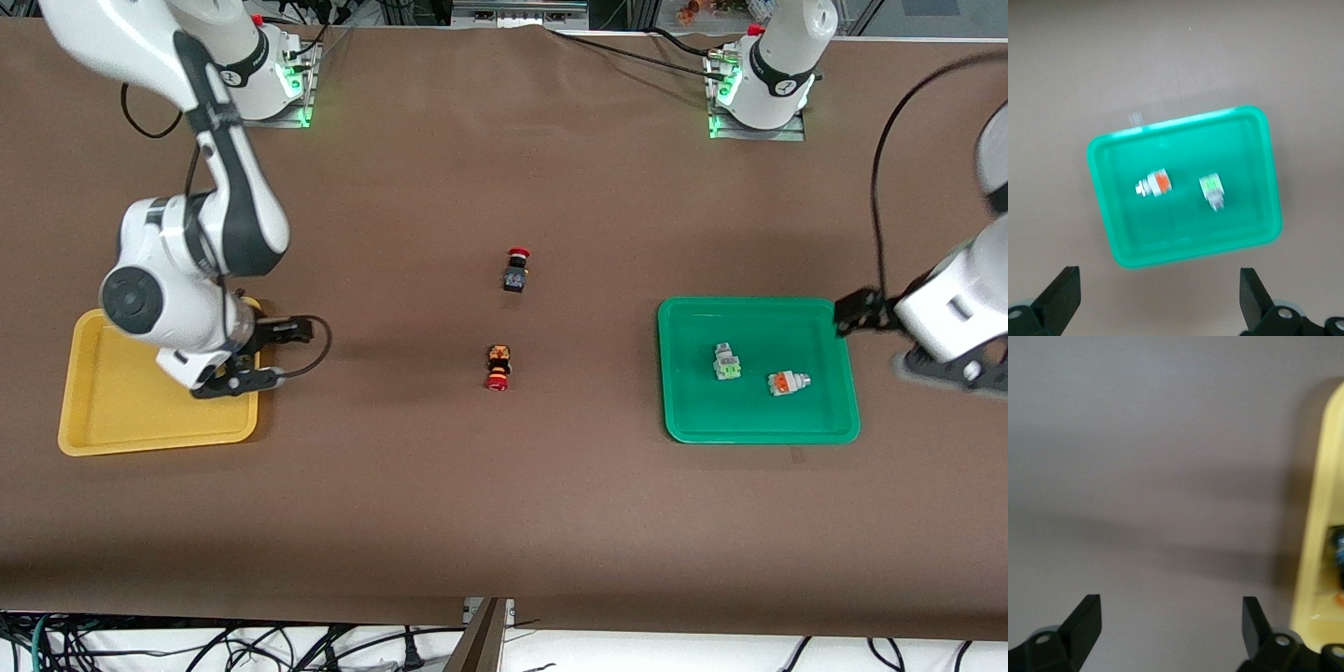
**Estimate how far the spot at pixel (x=1032, y=504) lies from the spot at pixel (x=1267, y=615) in the physical scene. Round it. Spell it out.**
Twenty-seven centimetres.

**Estimate how far the spot at pixel (x=1193, y=383) lies from the spot at pixel (x=1262, y=648) in the physical scene. Round it. Spell it out.**
Twenty-one centimetres.

**Estimate how far the spot at pixel (x=1160, y=578) lies from the spot at pixel (x=1073, y=500) in the physical scene. Round it. Spell it out.**
Twelve centimetres.

